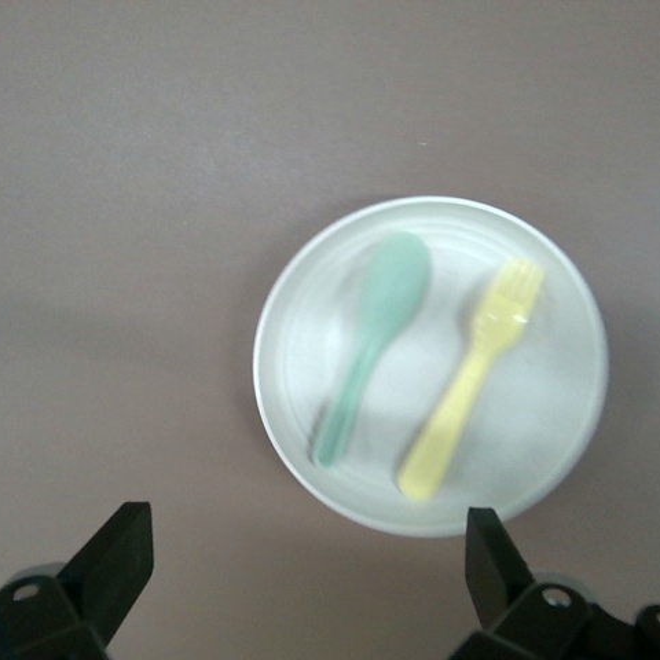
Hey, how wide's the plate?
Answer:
Approximately 8.2 inches
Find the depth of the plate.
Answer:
Approximately 13.0 inches
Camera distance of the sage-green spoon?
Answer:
Approximately 12.4 inches
